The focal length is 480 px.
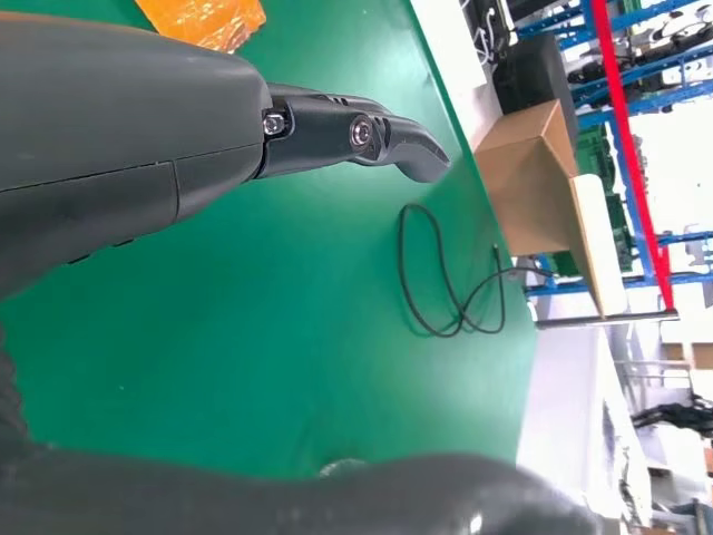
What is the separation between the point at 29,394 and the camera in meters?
0.232

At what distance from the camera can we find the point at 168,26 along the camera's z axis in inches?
12.84

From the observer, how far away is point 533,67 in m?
0.946

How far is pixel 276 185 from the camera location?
1.364 ft

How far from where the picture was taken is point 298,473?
394 mm

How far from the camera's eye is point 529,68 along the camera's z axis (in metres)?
0.947
